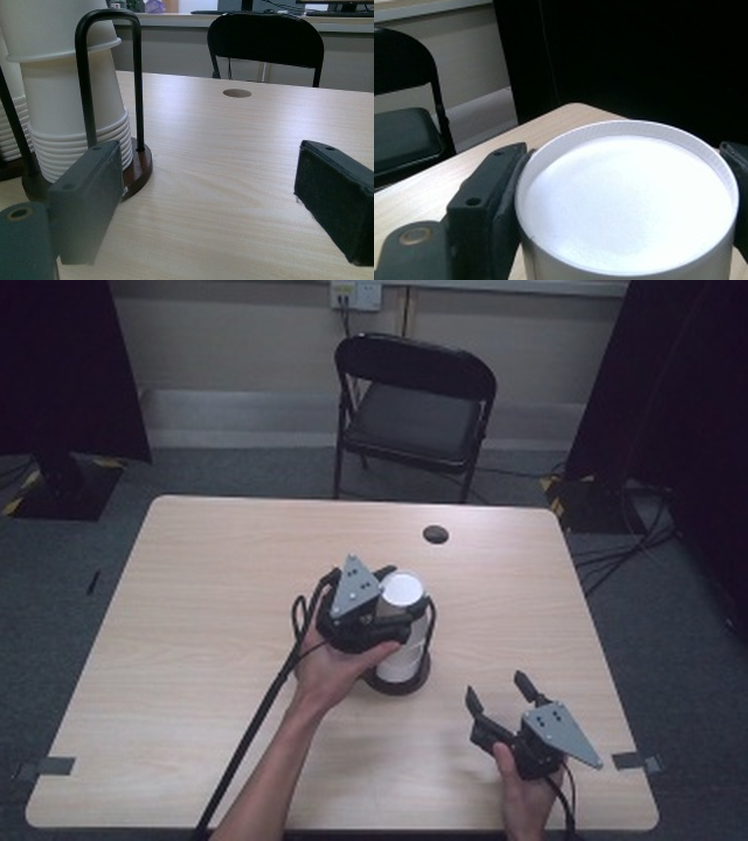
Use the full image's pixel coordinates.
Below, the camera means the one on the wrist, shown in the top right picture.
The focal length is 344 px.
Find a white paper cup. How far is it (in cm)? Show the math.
Pixel: (627, 211)
Edge pixels: (521, 227), (732, 227)
Apparent size = 732 - 521 = 211 px
Actual size ~ 4.7 cm
Distance = focal length * actual size / apparent size = 344 * 4.7 / 211 = 7.7 cm
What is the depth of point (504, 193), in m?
0.082
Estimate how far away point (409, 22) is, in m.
1.349
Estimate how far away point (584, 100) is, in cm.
155.5
